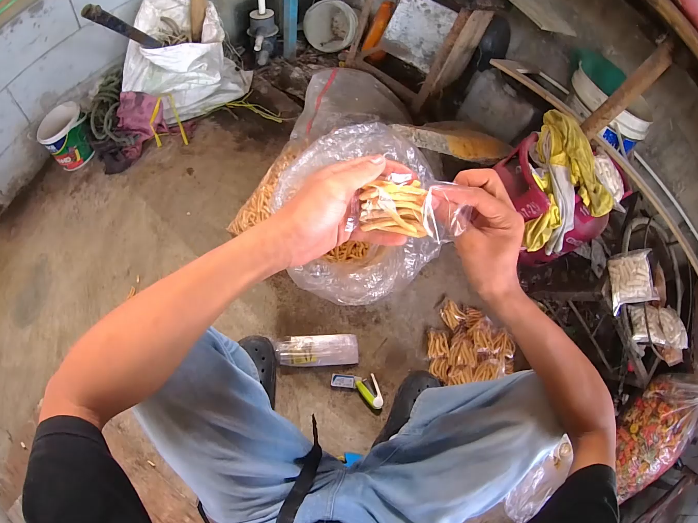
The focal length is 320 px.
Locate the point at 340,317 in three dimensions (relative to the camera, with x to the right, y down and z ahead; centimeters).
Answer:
(-2.0, 14.0, 79.3)

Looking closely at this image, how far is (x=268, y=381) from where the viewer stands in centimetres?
65.4

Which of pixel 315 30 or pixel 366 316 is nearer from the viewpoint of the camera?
pixel 366 316

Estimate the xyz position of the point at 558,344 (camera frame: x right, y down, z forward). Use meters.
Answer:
(0.220, 0.082, 0.270)

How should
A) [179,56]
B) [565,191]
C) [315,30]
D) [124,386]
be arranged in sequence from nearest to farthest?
[124,386]
[565,191]
[179,56]
[315,30]

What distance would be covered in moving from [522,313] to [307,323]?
1.880 ft

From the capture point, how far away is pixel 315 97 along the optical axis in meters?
0.832

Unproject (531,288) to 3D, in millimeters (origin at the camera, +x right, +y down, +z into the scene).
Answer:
(657, 91, 1003)

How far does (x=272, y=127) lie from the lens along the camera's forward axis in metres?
0.930

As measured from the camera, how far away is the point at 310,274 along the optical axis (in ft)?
1.982

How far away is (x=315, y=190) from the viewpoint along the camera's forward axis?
24.9 centimetres

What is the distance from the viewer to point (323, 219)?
0.248 meters

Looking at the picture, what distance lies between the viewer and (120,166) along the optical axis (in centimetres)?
77.5

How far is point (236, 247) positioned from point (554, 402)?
0.379 m

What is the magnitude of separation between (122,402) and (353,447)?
624mm

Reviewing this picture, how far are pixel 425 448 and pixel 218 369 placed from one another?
299 mm

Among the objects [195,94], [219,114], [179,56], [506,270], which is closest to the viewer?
[506,270]

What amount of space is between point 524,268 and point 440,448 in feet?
2.702

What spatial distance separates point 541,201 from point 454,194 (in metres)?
0.420

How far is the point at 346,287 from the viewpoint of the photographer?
652 millimetres

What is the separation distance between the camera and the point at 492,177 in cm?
27.5

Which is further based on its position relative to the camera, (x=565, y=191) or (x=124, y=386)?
(x=565, y=191)

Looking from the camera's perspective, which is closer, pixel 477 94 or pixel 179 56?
pixel 179 56
